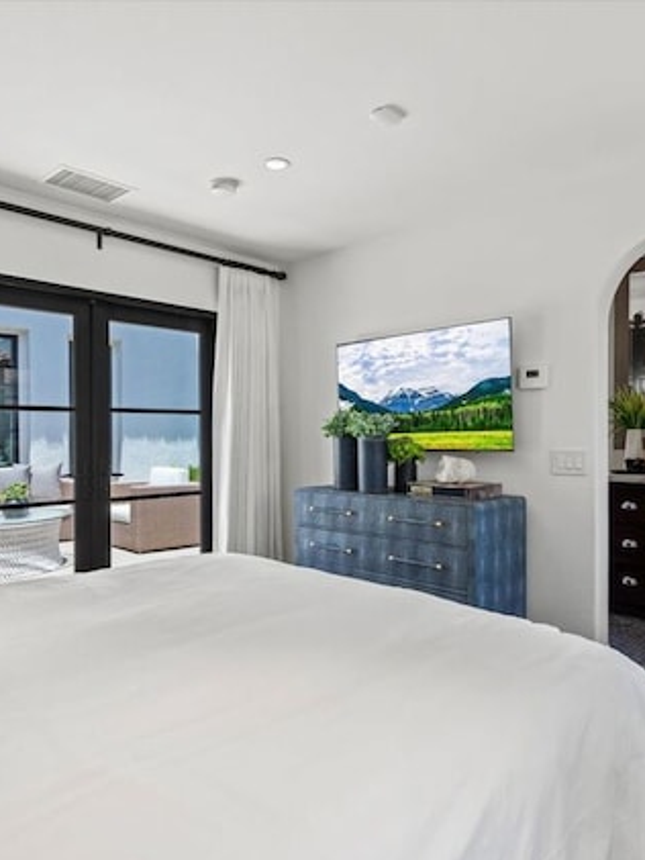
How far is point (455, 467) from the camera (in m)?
3.355
